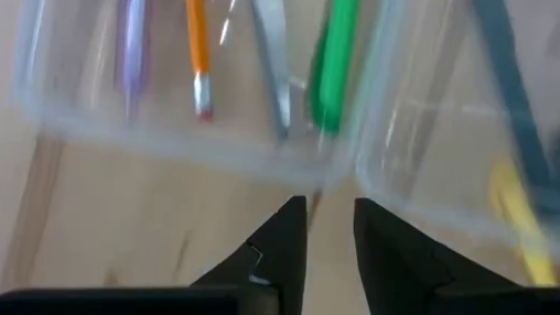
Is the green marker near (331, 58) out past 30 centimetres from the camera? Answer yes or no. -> No
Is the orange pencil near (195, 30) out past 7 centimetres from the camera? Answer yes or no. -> Yes
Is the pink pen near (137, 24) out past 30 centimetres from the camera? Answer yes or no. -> No
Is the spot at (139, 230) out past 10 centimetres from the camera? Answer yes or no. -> Yes
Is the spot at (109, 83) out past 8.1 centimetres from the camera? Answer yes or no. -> Yes
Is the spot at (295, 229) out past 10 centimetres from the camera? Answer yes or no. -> No
